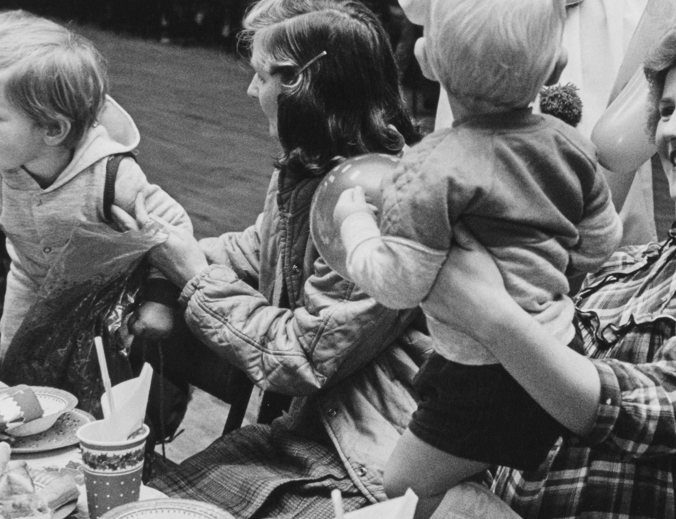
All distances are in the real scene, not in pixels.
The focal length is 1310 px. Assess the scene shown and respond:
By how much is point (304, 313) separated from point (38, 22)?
747 millimetres

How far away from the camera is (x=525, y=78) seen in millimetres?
1525

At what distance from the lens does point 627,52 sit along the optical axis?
2.70 metres

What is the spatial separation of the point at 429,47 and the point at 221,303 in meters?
0.62

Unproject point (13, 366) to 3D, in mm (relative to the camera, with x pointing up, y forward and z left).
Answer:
(-175, 2212, 536)

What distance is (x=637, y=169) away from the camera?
101 inches

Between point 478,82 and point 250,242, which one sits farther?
point 250,242

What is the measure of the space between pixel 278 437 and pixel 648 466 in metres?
0.66

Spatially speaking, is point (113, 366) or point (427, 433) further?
point (113, 366)

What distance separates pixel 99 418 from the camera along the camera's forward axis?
6.92ft

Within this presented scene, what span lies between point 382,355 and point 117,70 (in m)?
4.95

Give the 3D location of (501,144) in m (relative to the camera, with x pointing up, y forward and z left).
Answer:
(0.14, 1.56, -0.20)

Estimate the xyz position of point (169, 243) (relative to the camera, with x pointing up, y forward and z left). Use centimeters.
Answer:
(3, 215, 27)

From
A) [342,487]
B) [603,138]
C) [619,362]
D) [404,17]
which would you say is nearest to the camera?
[619,362]

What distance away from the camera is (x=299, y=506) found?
6.23 ft

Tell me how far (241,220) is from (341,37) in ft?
11.8

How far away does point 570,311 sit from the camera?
1645 mm

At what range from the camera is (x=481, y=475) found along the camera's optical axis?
1.73 metres

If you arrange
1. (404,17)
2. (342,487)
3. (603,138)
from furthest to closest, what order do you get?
(404,17), (603,138), (342,487)

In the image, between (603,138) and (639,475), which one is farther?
(603,138)

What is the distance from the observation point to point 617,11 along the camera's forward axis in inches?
115

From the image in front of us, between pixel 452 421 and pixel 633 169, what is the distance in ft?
2.99

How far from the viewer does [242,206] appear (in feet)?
18.9
